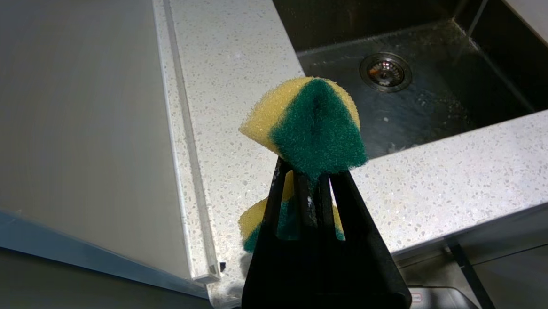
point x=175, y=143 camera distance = 34.8 cm
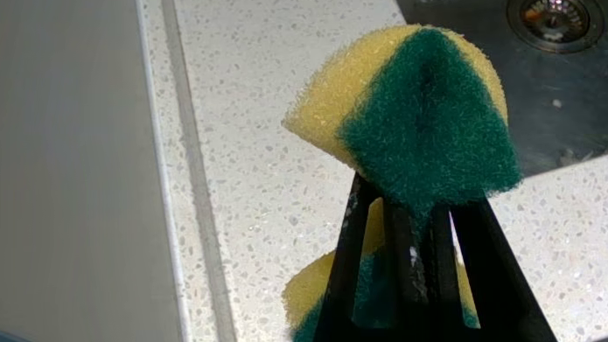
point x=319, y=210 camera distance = 32.9 cm
